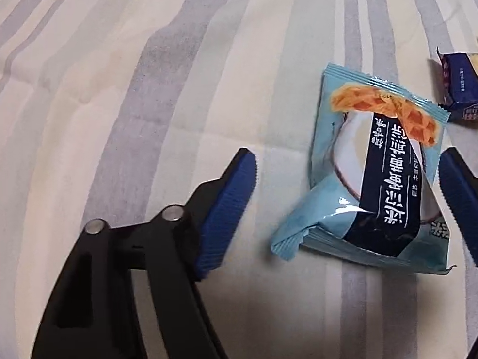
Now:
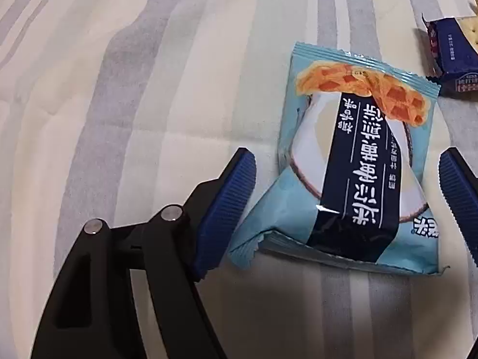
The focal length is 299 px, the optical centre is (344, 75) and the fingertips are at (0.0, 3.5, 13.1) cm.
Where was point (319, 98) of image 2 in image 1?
[355, 116]
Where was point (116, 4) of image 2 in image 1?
[151, 3]
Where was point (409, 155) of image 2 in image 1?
[425, 171]
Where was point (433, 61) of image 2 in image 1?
[445, 90]
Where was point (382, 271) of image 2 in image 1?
[399, 267]
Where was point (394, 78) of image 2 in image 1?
[413, 104]
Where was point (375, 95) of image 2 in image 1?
[399, 117]
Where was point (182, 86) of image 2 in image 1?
[219, 91]
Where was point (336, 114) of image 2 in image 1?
[370, 131]
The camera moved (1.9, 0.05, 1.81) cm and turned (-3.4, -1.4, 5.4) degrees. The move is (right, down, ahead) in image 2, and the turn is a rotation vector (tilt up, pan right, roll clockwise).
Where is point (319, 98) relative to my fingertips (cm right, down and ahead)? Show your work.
Match in image 1: (355, 116)
Lens distortion: small
Without the rotation = (355, 116) rotated by (3.4, 1.4, -5.4) degrees = (365, 97)
Disparity in x = 365 - 319 = 46 px
Pixels from centre = 365 - 344 = 21 px
Depth = (focal length * move right - pixels from centre * move ahead) / disparity = (299 * 1.9 - 21 * 1.81) / 46 = (568.1 - 38.01) / 46 = 530.09 / 46 = 11.5 cm
Right of the camera = (x - centre x) * depth / focal length = (319 - 344) * 11.5 / 299 = -1.0 cm
Down from the camera = (y - centre y) * depth / focal length = (98 - 75) * 11.5 / 299 = 0.9 cm
Offset = (right, down, depth) - fingertips = (-1.0, 0.9, 11.5) - (0.0, 3.5, 13.1) = (-1.0, -2.6, -1.6) cm
If I closed now, would that point be between the fingertips? no
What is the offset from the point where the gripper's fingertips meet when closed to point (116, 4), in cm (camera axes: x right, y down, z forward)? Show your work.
Match in image 1: (151, 3)
Lens distortion: too large to triangulate
Depth ~ 15.2 cm
Right of the camera ~ -15.2 cm
Down from the camera ~ -4.8 cm
Offset = (right, down, depth) - fingertips = (-15.2, -4.8, 15.2) - (0.0, 3.5, 13.1) = (-15.2, -8.3, 2.1) cm
If I closed now, would that point be between the fingertips? no
